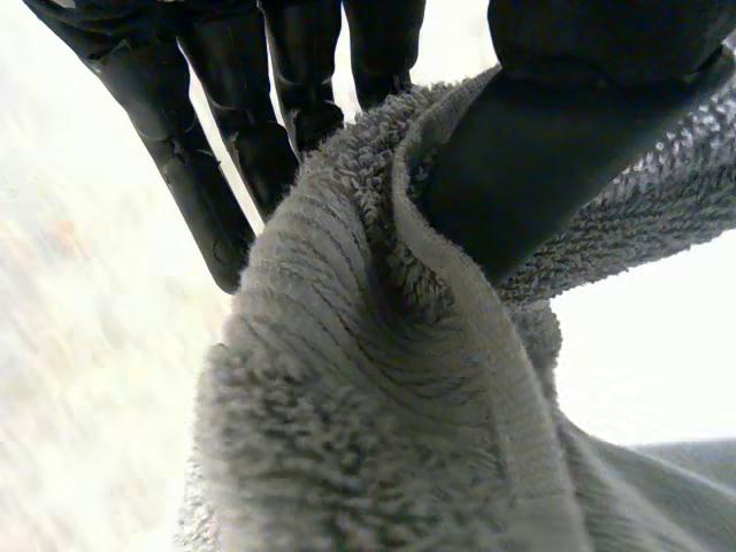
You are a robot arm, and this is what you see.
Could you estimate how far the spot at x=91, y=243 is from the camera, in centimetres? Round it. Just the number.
58
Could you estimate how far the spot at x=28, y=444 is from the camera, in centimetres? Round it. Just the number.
57
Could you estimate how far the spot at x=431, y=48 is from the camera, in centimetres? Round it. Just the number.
75
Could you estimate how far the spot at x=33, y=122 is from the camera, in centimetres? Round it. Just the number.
56
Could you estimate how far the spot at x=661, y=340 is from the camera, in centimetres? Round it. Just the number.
62
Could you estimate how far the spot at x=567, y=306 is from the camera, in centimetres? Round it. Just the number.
60
